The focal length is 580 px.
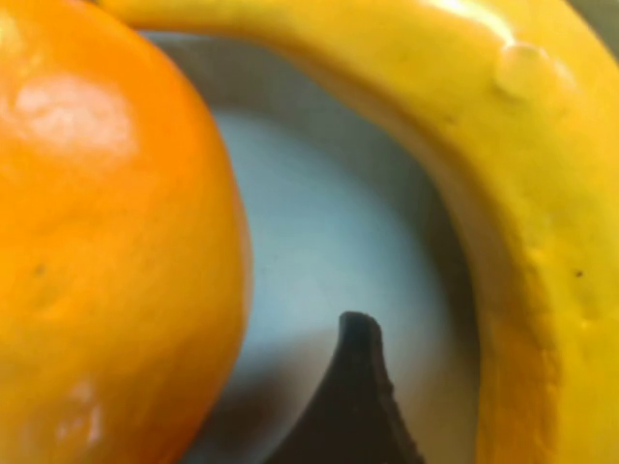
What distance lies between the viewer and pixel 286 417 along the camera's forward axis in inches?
5.29

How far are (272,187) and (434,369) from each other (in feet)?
0.183

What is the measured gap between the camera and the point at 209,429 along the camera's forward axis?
0.442ft

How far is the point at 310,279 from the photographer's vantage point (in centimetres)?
12.5

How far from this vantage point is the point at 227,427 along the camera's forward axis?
13.5 centimetres

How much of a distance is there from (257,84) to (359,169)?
0.026 m

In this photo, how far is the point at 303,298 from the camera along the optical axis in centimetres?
12.6

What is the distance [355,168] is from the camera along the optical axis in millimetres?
118

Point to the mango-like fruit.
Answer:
[105,243]

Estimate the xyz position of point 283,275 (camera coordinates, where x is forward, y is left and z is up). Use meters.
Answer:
(0.125, 0.005, -0.008)

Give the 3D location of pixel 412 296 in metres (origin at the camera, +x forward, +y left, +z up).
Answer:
(0.127, -0.023, -0.012)

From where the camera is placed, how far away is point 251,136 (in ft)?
0.379

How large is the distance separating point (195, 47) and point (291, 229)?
1.57 inches

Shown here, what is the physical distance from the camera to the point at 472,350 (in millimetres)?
131

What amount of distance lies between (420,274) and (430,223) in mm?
11
